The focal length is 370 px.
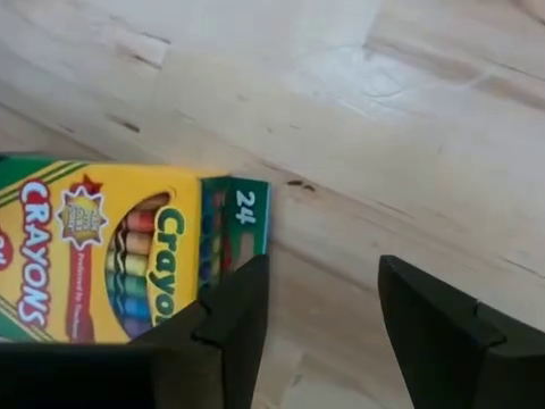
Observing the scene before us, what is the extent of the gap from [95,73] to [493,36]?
0.495 ft

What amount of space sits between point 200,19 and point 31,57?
8.2 cm

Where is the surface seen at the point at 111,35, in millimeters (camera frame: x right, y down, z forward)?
(-65, -69, 154)

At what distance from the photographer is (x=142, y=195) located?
119 mm

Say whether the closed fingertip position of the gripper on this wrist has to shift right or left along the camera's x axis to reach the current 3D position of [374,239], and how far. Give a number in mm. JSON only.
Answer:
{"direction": "right", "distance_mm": 21}

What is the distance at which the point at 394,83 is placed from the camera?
4.92 inches

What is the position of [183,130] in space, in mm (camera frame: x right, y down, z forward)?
(-35, -30, 149)

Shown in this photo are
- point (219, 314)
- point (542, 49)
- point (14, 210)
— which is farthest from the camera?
point (14, 210)

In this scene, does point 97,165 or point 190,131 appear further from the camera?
point 190,131

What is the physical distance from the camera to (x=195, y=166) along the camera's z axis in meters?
0.149

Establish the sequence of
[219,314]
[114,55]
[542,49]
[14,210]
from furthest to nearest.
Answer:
[114,55], [14,210], [542,49], [219,314]

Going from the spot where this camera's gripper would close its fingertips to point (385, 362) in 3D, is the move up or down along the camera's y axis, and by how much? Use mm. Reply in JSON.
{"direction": "down", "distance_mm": 40}

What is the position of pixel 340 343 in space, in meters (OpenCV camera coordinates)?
(0.026, 0.053, 0.140)

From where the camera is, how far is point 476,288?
0.124 metres

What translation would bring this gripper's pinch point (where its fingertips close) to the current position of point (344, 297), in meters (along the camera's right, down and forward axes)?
(0.011, 0.016, 0.029)

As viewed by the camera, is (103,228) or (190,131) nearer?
(103,228)

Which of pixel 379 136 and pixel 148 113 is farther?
pixel 148 113

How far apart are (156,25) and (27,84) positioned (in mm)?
68

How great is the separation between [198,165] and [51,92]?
76 millimetres

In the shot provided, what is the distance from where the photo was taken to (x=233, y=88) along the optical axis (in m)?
0.141

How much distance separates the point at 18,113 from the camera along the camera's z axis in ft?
0.560

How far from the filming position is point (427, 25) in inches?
4.73

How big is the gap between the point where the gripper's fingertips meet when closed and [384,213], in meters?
0.036

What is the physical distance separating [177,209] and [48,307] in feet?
0.203

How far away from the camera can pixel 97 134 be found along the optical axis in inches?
6.32

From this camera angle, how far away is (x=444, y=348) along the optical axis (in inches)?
2.65

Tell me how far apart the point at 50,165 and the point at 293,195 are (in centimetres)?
8.4
